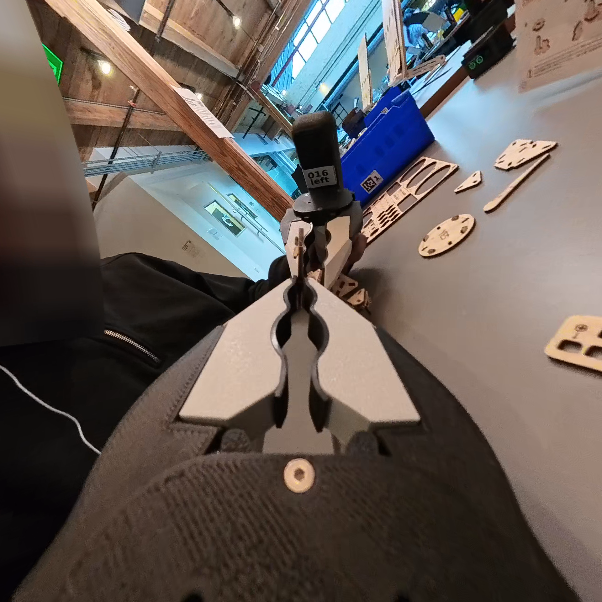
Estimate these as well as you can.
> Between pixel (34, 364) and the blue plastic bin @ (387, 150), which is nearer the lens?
Pixel (34, 364)
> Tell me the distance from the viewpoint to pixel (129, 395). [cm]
27.9 centimeters
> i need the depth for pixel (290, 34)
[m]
4.694 meters
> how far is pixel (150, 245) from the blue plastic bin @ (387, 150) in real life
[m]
4.673 meters
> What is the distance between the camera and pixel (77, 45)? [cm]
261.8 centimeters
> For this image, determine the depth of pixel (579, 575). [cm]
7.5 centimeters
